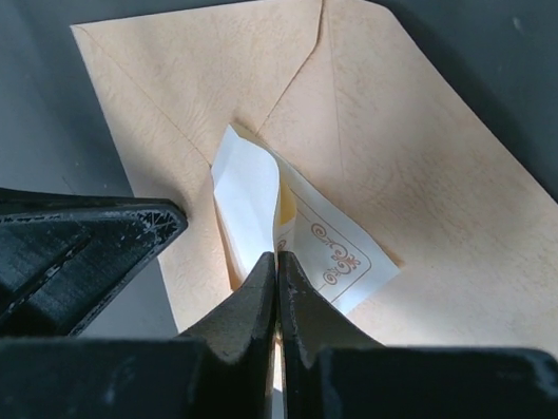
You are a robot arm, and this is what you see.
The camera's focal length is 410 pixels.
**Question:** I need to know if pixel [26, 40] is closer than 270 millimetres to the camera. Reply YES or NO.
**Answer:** YES

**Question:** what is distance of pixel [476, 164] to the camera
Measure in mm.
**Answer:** roughly 100 millimetres

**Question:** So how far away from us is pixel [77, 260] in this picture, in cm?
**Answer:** roughly 15.9 centimetres

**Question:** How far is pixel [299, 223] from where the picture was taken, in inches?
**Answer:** roughly 5.6 inches

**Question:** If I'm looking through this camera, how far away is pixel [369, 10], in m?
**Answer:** roughly 0.096 metres

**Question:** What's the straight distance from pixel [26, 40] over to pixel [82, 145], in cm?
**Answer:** roughly 5.0 centimetres

